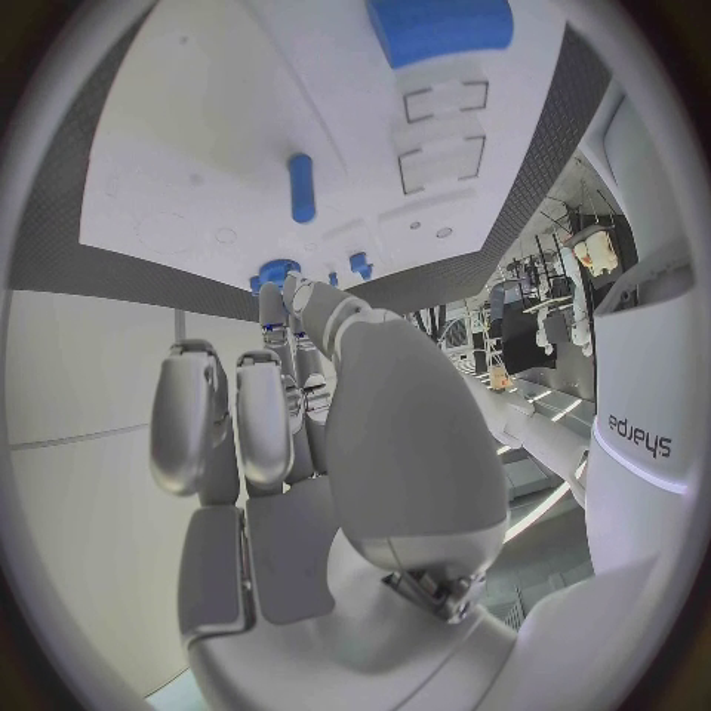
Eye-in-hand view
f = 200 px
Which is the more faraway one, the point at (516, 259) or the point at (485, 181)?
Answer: point at (516, 259)
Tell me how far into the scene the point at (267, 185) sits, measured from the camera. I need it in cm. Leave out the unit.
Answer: 13.5
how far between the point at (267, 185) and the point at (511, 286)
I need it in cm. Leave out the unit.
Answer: 233.3
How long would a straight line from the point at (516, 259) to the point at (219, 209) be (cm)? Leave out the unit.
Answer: 259.2
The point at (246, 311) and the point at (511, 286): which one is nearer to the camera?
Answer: point at (246, 311)
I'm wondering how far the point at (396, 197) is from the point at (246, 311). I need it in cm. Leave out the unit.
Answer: 35.5
